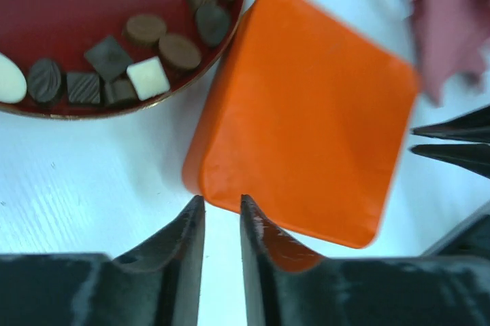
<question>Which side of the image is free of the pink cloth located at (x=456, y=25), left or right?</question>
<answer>Left.</answer>
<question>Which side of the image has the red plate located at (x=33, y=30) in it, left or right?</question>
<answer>Left.</answer>
